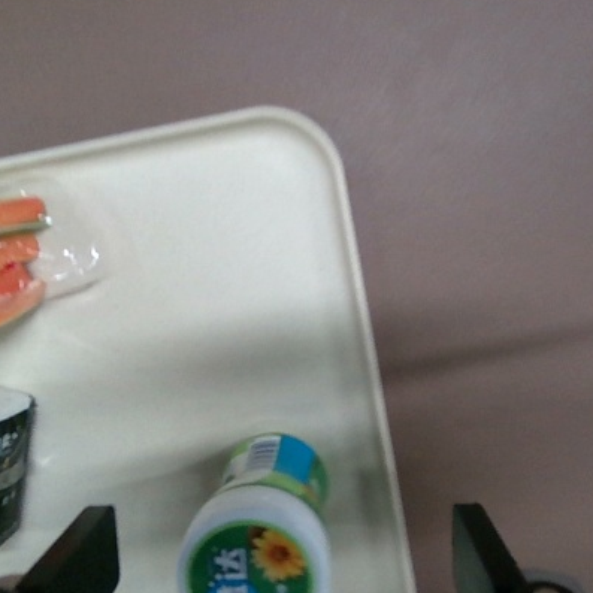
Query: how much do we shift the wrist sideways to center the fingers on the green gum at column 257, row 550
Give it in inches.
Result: The arm's lateral step to align the jaws with the green gum at column 257, row 550 is 0.6 inches left.
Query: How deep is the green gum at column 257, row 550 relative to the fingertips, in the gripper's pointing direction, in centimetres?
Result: Ignoring sideways offset, the green gum at column 257, row 550 is ahead of the fingertips along the gripper's pointing direction by 4.0 centimetres.
